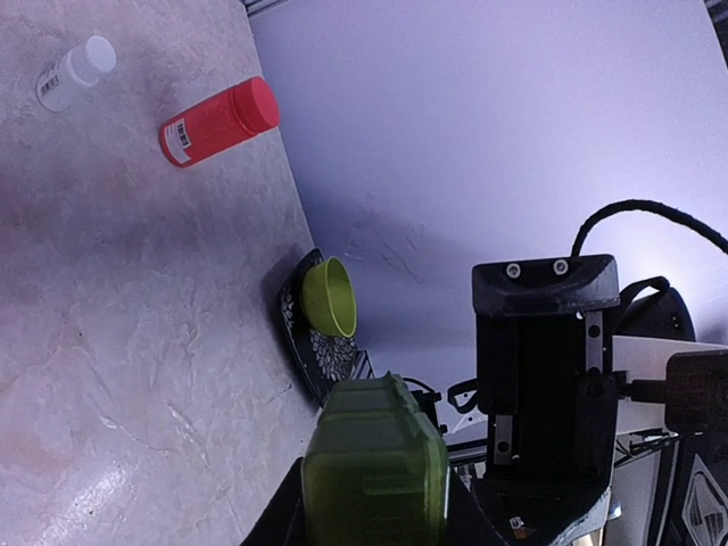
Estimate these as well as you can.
In the camera image, which way should you move to go from the small white bottle near [80, 68] toward the red-orange bottle near [241, 113], right or left? -> right
A vertical line sweeps across the photo from right to left. Which does it reach last, the small white bottle near [80, 68] or the red-orange bottle near [241, 113]? -> the small white bottle
